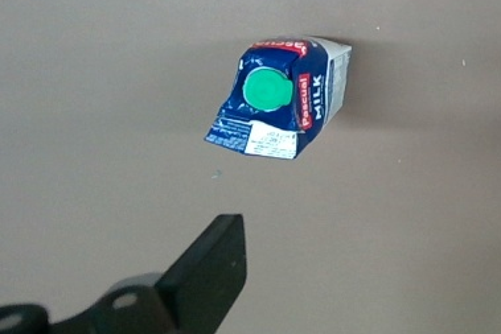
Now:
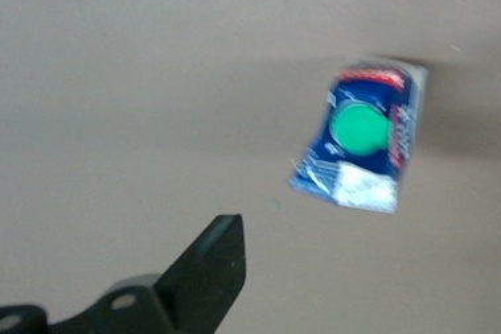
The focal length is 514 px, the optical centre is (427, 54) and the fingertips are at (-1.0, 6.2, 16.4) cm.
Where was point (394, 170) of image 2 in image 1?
[301, 129]
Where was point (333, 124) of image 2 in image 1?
[243, 87]
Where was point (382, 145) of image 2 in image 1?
[286, 104]
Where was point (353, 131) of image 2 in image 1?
[260, 92]
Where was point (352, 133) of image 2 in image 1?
[259, 93]
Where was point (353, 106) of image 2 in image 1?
[259, 70]
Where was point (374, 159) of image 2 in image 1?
[281, 116]
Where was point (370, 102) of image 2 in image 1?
[276, 67]
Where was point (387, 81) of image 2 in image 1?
[291, 48]
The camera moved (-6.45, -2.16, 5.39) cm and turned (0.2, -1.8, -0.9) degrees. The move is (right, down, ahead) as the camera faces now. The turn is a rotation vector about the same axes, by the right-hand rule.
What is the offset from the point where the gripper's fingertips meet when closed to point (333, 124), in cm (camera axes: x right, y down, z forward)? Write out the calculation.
In image 1: (243, 87)
Lens distortion: small
Corrected for the turn = (243, 87) rotated by (-0.2, 1.8, 0.9) degrees = (260, 86)
Parallax in x = 260 - 333 = -73 px
Pixels from centre = 260 - 427 = -167 px
Depth = (focal length × move right - pixels from centre × move ahead) / parallax = (514 × (-6.45) - (-167) × 5.39) / (-73) = (-3315.3 - (-900.13)) / (-73) = -2415.17 / (-73) = 33.1 cm
Right of the camera = (x - centre x) × depth / focal length = (333 - 427) × 33.1 / 514 = -6.1 cm
Down from the camera = (y - centre y) × depth / focal length = (124 - 54) × 33.1 / 514 = 4.5 cm
From the fingertips = (right, down, depth) - fingertips = (-6.1, 4.5, 33.1) - (-1.0, 6.2, 16.4) = (-5.1, -1.7, 16.7) cm
Between the fingers? no
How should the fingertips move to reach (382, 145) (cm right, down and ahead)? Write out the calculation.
In image 1: (286, 104)
Lens distortion: small
Corrected for the turn = (286, 104) rotated by (-0.2, 1.8, 0.9) degrees = (302, 103)
Parallax in x = 302 - 382 = -80 px
Pixels from centre = 302 - 427 = -125 px
Depth = (focal length × move right - pixels from centre × move ahead) / parallax = (514 × (-6.45) - (-125) × 5.39) / (-80) = (-3315.3 - (-673.75)) / (-80) = -2641.55 / (-80) = 33.0 cm
Right of the camera = (x - centre x) × depth / focal length = (382 - 427) × 33.0 / 514 = -2.9 cm
Down from the camera = (y - centre y) × depth / focal length = (145 - 54) × 33.0 / 514 = 5.8 cm
From the fingertips = (right, down, depth) - fingertips = (-2.9, 5.8, 33.0) - (-1.0, 6.2, 16.4) = (-1.9, -0.4, 16.6) cm
Between the fingers? no
